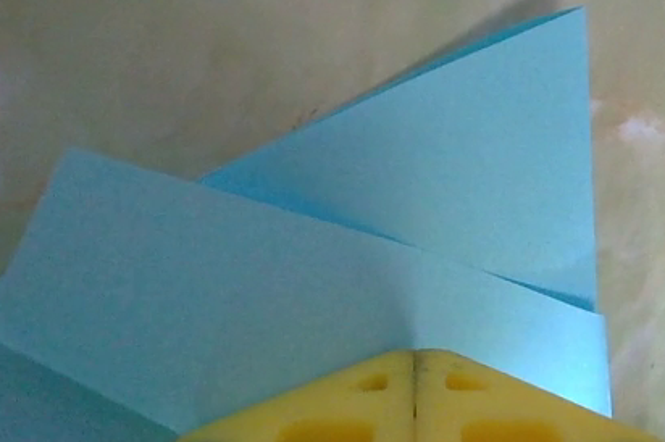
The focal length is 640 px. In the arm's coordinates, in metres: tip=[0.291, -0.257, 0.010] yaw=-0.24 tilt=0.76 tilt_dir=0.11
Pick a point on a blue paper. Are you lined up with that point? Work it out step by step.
Blue paper: pixel (460, 162)
Spot straight below the gripper: (415, 342)
Error right in the picture ≈ 0.006 m
Error up in the picture ≈ 0.027 m
Picture right, in the arm's axes = (cos(yaw), sin(yaw)) = (cos(-0.24), sin(-0.24)) = (0.971, -0.238)
Picture up, in the arm's axes = (-sin(yaw), cos(yaw)) = (0.238, 0.971)
Move = error right × picture right + error up × picture up = 0.006 × (0.971, -0.238) + 0.027 × (0.238, 0.971) = (0.012, 0.025) m
Target = tip + move = (0.291, -0.257) + (0.012, 0.025) = (0.303, -0.232) m
Length of the move = √(0.012² + 0.025²) = 0.028 m
Lined up (within 0.02 m)? 0.028 ≥ 0.02, so no
